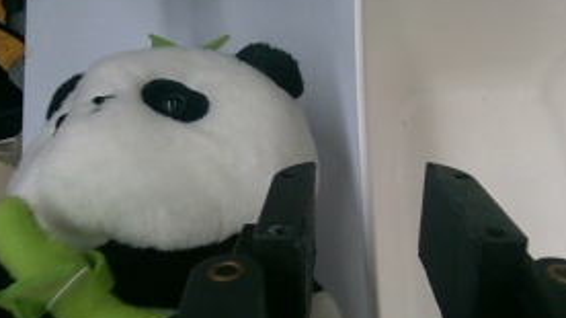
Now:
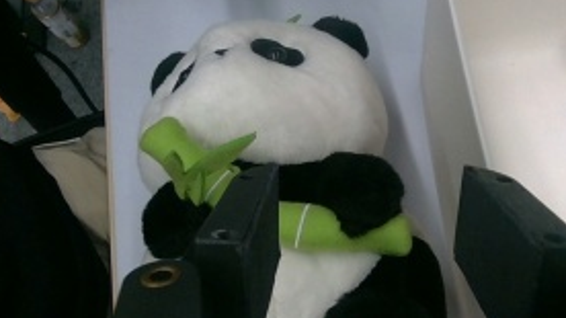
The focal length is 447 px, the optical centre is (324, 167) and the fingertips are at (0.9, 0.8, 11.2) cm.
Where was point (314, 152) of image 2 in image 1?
[207, 236]
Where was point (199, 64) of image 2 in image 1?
[70, 118]
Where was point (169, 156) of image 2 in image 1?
[1, 255]
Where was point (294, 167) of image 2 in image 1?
[180, 253]
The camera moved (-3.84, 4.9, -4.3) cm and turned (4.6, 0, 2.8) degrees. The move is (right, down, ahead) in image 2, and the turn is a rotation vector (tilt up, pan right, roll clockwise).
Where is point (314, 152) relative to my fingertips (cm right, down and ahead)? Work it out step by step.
Match in image 1: (207, 236)
Lens distortion: small
Corrected for the turn = (207, 236) rotated by (-4.6, 0, -2.8) degrees = (210, 279)
Shift in y = 279 - 152 = 127 px
Pixels from centre = 279 - 167 = 112 px
Depth = (focal length * move down - pixels from centre * move ahead) / shift = (447 * 4.9 - 112 * (-4.3)) / 127 = (2190.3 - (-481.6)) / 127 = 2671.9 / 127 = 21.0 cm
Right of the camera = (x - centre x) * depth / focal length = (314 - 324) * 21.0 / 447 = -0.5 cm
Down from the camera = (y - centre y) * depth / focal length = (152 - 167) * 21.0 / 447 = -0.7 cm
Offset = (right, down, depth) - fingertips = (-0.5, -0.7, 21.0) - (0.9, 0.8, 11.2) = (-1.4, -1.5, 9.8) cm
Between the fingers? no
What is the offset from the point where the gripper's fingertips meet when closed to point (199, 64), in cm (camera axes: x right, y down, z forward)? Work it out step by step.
Match in image 1: (70, 118)
Lens distortion: small
Corrected for the turn = (70, 118) rotated by (-4.6, 0, -2.8) degrees = (70, 166)
Shift in x = 70 - 199 = -129 px
Pixels from centre = 70 - 324 = -254 px
Depth = (focal length * move right - pixels from centre * move ahead) / shift = (447 * (-3.84) - (-254) * (-4.3)) / (-129) = (-1716.48 - 1092.2) / (-129) = -2808.68 / (-129) = 21.8 cm
Right of the camera = (x - centre x) * depth / focal length = (199 - 324) * 21.8 / 447 = -6.1 cm
Down from the camera = (y - centre y) * depth / focal length = (64 - 167) * 21.8 / 447 = -5.0 cm
Offset = (right, down, depth) - fingertips = (-6.1, -5.0, 21.8) - (0.9, 0.8, 11.2) = (-7.0, -5.8, 10.6) cm
Between the fingers? no
